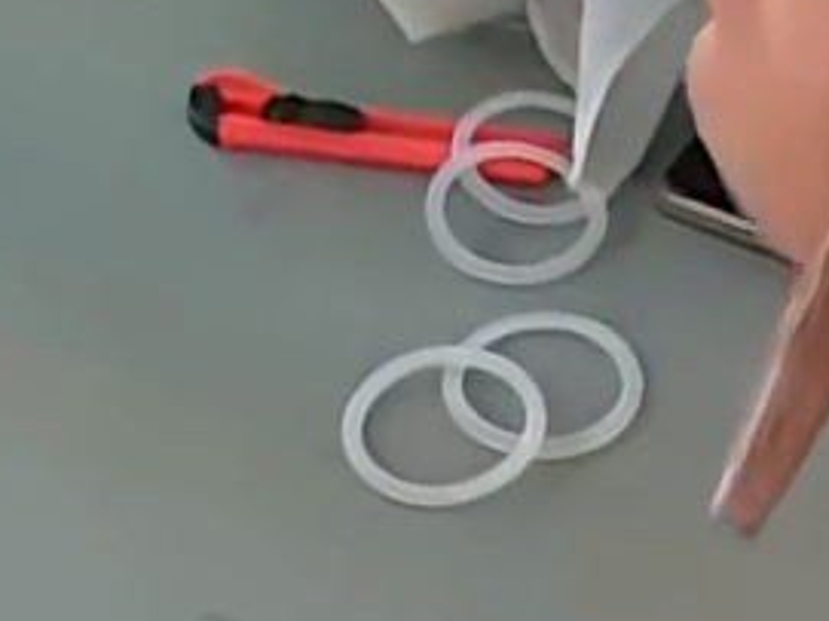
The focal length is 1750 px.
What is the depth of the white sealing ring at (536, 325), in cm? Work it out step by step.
Endpoints: (441, 386), (646, 386)
Physical size ≈ 6.0 cm
Size in the image = 646 − 441 = 205 px
Depth = focal length × physical size ÷ size in the image = 1750 × 6.0 ÷ 205 = 51.2 cm
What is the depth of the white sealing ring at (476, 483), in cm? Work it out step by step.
Endpoints: (341, 426), (547, 426)
Physical size ≈ 6.0 cm
Size in the image = 547 − 341 = 206 px
Depth = focal length × physical size ÷ size in the image = 1750 × 6.0 ÷ 206 = 51.0 cm
